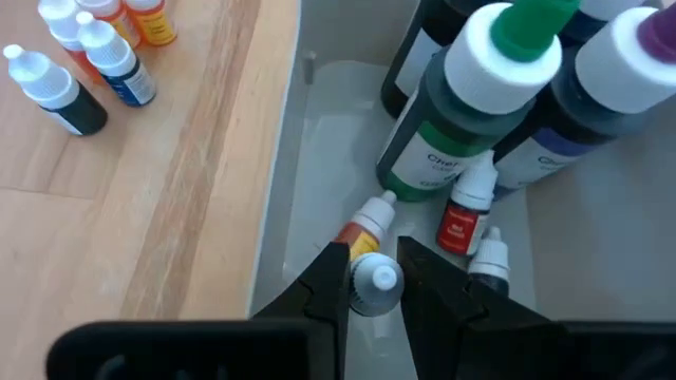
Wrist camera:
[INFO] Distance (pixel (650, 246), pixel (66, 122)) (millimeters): 242
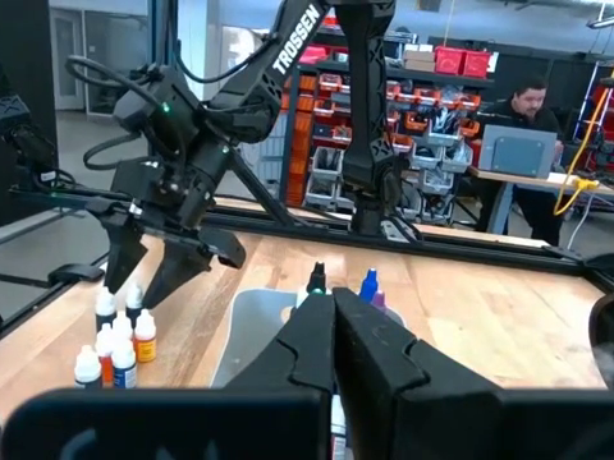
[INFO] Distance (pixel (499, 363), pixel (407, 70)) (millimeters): 1955
